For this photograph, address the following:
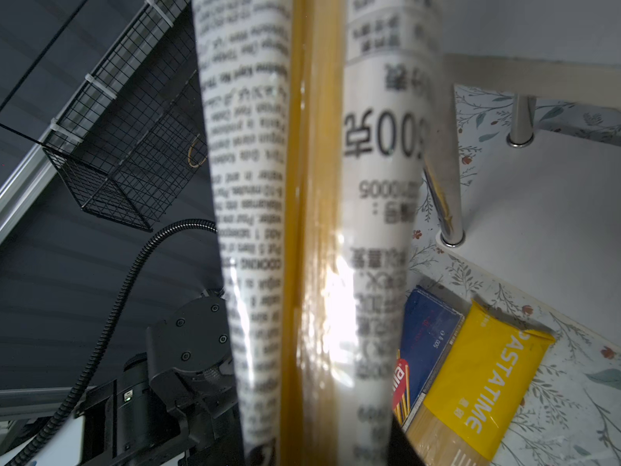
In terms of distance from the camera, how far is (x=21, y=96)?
32.9cm

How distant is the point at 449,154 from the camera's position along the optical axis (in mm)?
210

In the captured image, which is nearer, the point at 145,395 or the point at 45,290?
the point at 145,395

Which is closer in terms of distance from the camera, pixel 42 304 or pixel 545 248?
pixel 545 248

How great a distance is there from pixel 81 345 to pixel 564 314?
0.790 m

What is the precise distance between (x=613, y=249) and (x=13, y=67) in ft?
2.312

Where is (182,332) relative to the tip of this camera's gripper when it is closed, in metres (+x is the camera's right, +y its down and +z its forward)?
(-0.101, 0.024, 0.112)

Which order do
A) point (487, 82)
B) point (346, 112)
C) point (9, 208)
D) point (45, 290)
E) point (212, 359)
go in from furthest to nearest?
1. point (45, 290)
2. point (9, 208)
3. point (212, 359)
4. point (487, 82)
5. point (346, 112)

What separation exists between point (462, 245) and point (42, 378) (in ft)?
2.585

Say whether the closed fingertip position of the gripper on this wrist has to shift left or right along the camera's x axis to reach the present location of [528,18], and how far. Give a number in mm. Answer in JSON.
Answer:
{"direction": "right", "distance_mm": 86}

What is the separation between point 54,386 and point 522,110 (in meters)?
0.921

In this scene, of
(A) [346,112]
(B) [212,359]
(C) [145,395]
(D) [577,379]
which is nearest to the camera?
(A) [346,112]

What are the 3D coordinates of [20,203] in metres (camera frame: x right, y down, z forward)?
(-0.391, -0.038, 0.361)

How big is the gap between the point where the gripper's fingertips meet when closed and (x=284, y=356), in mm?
47

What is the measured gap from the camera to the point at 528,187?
0.326 meters

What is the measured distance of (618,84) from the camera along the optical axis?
81 mm

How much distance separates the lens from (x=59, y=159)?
35.4 cm

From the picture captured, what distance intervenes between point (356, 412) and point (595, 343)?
41.2 cm

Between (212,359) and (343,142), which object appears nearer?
(343,142)

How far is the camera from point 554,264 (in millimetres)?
287

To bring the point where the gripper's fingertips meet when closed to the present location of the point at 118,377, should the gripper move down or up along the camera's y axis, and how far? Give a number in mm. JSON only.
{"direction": "down", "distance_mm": 77}

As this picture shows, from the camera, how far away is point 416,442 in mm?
330

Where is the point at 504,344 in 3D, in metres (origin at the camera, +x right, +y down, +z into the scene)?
(0.238, 0.127, 0.315)

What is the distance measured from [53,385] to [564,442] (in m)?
0.844

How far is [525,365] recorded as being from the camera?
0.301 metres

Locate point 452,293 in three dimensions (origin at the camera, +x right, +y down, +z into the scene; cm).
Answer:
(21.3, 8.5, 38.6)

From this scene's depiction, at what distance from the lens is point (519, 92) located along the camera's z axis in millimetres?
104
